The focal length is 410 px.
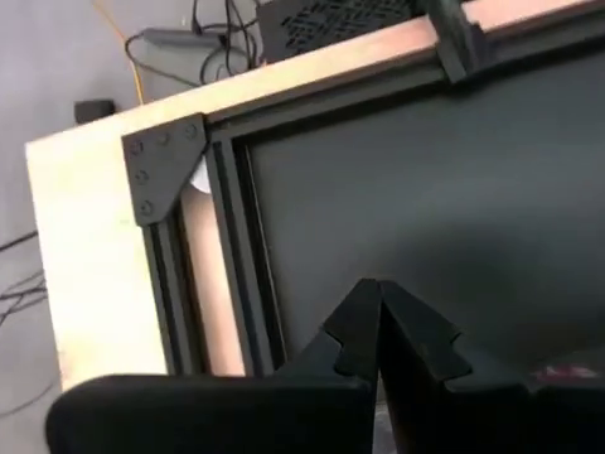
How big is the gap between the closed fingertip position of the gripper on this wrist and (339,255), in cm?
14.4

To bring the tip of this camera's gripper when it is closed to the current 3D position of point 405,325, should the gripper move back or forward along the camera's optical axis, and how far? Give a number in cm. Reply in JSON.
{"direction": "back", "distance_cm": 3.2}

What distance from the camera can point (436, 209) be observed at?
23.5cm

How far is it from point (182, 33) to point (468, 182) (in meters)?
1.23

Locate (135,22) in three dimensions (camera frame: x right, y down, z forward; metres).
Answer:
(-0.508, -0.627, 1.298)

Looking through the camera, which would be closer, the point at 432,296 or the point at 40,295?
the point at 432,296

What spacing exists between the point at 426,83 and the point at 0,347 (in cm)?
164.0

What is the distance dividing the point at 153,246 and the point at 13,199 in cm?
142.8

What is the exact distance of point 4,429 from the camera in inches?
54.30

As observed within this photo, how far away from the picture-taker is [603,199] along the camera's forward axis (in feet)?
0.68

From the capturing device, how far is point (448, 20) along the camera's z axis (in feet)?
0.68

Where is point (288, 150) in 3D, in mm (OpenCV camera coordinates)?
(-9, -49, 264)

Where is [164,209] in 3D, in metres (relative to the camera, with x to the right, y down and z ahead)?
(-0.085, -0.010, 0.263)

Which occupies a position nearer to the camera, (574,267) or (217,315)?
(574,267)

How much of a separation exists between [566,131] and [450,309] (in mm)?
119

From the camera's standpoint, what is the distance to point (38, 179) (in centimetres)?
31.9

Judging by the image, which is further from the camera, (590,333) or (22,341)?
(22,341)

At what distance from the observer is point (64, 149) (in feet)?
1.01

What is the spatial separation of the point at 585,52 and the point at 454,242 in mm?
127

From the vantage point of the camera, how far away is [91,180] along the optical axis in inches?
11.69

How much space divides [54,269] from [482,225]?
296 mm

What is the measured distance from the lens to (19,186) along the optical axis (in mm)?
1409

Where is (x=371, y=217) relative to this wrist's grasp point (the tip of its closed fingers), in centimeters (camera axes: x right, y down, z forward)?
(2.2, -2.6, 13.9)

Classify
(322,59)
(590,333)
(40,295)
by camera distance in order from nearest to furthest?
(590,333) < (322,59) < (40,295)

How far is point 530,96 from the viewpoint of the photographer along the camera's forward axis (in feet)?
0.72

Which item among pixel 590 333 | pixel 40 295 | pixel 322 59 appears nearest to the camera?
pixel 590 333

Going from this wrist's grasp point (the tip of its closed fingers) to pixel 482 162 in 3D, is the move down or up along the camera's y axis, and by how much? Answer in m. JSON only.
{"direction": "up", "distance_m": 0.058}
